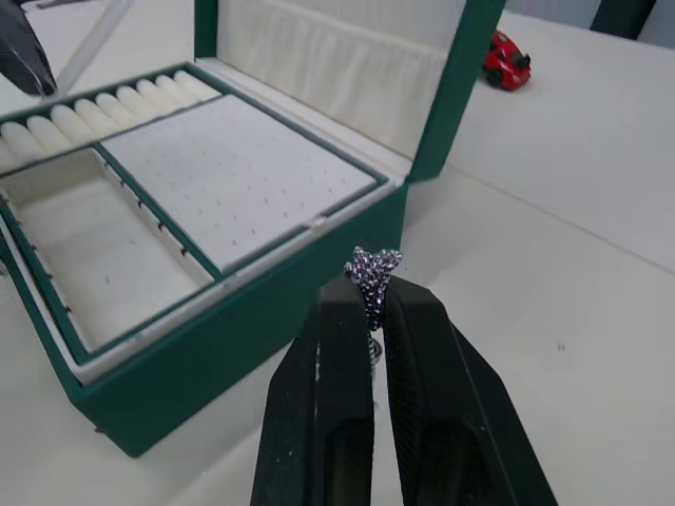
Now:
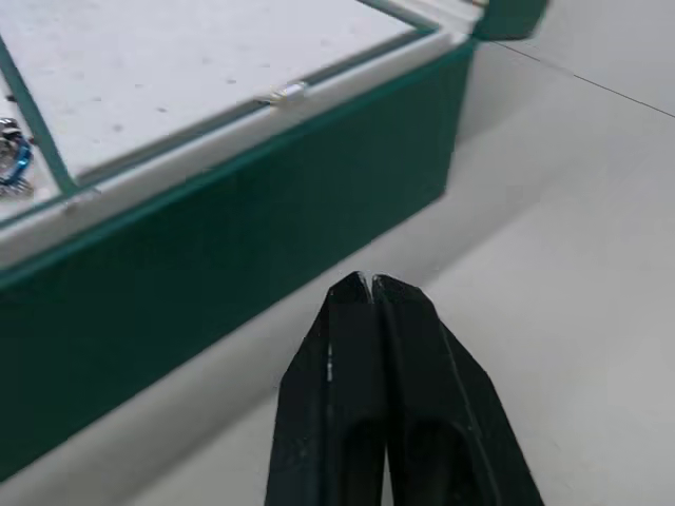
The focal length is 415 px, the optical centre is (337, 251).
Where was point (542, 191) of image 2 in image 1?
[456, 256]
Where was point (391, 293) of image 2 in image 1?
on the gripper
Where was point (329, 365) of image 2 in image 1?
on the gripper
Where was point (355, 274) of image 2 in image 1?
on the gripper
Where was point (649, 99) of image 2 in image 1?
[520, 192]
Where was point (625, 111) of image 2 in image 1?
[506, 200]
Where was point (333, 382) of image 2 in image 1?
on the gripper
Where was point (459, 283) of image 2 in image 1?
hidden
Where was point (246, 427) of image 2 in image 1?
hidden
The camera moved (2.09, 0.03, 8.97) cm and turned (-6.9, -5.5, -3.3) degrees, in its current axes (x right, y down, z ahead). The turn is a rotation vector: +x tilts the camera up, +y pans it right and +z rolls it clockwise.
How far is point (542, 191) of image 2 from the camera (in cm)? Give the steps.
Same point in image 1: (456, 256)
Lens distortion: small
Without the rotation = (456, 256) rotated by (6.9, 5.5, 3.3) degrees = (502, 213)
Parallax in x = 502 - 542 = -40 px
Pixels from centre = 502 - 337 = 165 px
Depth = (focal length * move right - pixels from centre * move ahead) / parallax = (415 * 2.09 - 165 * 8.97) / (-40) = (867.35 - 1480.05) / (-40) = -612.7 / (-40) = 15.3 cm
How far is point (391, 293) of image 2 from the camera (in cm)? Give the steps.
Same point in image 1: it moves with the camera, so can't triangulate
Depth by eye ~ 8.2 cm
